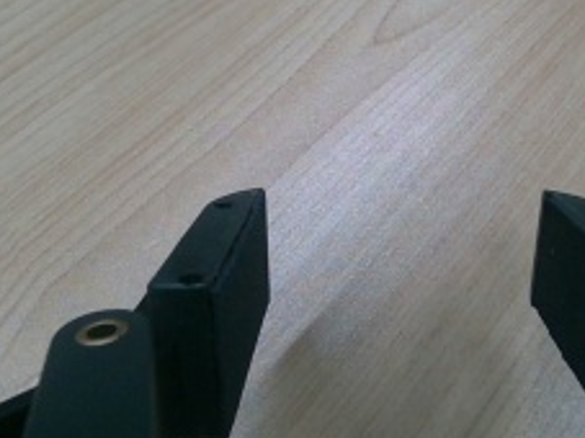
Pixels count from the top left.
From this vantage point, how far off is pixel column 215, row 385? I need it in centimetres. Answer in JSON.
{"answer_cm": 7.4}
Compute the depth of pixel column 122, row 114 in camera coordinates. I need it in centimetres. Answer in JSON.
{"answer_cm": 15.5}
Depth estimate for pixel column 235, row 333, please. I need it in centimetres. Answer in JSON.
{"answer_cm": 8.0}
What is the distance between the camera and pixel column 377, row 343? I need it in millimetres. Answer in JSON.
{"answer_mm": 117}
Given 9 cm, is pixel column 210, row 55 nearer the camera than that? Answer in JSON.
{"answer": false}
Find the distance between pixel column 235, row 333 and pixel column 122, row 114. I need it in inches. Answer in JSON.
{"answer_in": 3.7}
